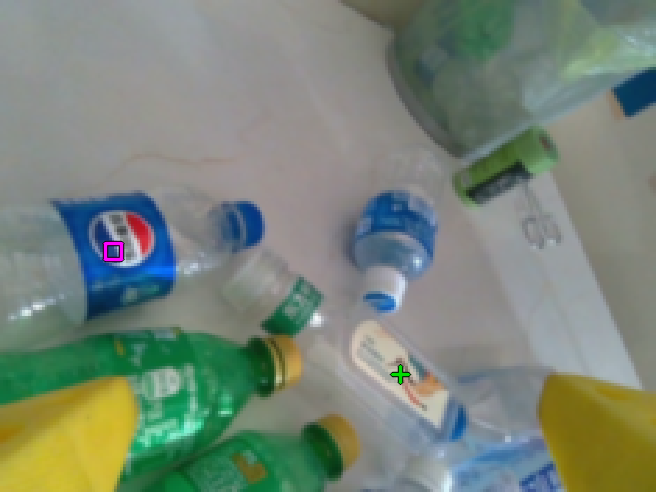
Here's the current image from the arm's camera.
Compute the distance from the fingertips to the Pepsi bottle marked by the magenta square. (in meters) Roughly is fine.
0.13 metres away.

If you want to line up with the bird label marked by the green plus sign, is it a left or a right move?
Pretty sure it's right.

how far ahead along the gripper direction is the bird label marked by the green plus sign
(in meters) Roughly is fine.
Estimated 0.11 metres.

